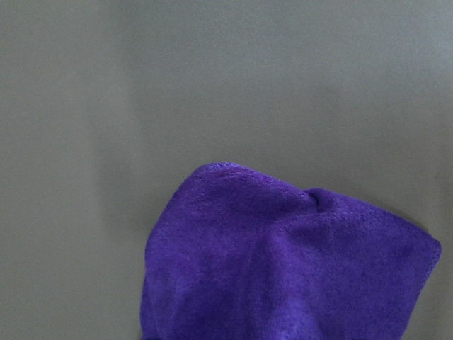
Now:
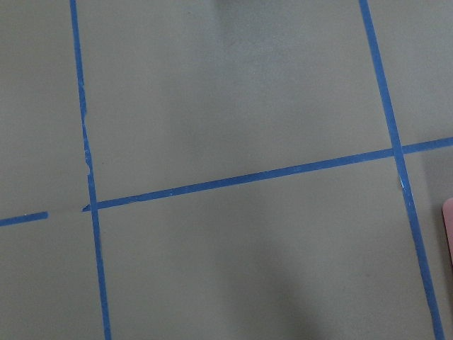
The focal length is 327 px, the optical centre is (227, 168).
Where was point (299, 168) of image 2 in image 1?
out of view
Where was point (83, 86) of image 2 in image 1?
out of view
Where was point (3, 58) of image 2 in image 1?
out of view
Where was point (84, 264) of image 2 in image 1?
out of view
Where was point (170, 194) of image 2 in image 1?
out of view
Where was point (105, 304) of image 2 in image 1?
out of view
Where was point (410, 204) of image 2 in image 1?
out of view
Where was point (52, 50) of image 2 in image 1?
out of view
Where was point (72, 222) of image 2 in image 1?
out of view
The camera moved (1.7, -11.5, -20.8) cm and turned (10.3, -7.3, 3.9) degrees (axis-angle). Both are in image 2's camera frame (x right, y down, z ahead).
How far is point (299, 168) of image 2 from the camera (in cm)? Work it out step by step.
In image 1: out of view, so can't triangulate
Estimated depth ~ 41.3 cm
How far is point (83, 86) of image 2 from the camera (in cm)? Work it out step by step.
In image 1: out of view, so can't triangulate
Estimated depth ~ 47.7 cm
